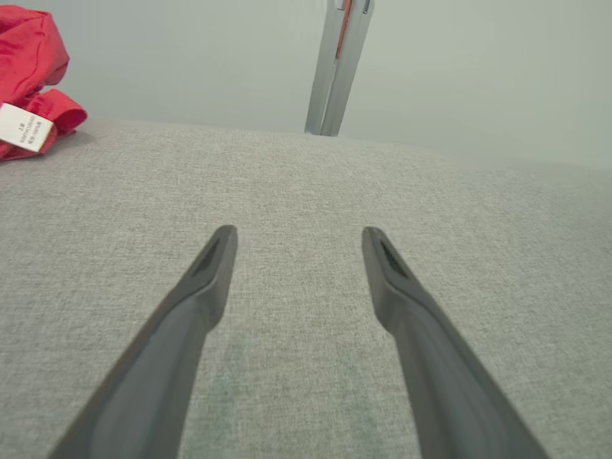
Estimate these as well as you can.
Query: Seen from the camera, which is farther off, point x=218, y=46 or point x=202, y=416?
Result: point x=218, y=46
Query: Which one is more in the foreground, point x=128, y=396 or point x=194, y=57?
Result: point x=128, y=396
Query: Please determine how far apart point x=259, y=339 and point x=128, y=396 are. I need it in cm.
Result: 8.8 centimeters
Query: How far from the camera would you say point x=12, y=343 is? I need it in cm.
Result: 11.6 centimeters
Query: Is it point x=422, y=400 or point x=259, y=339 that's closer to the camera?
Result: point x=422, y=400
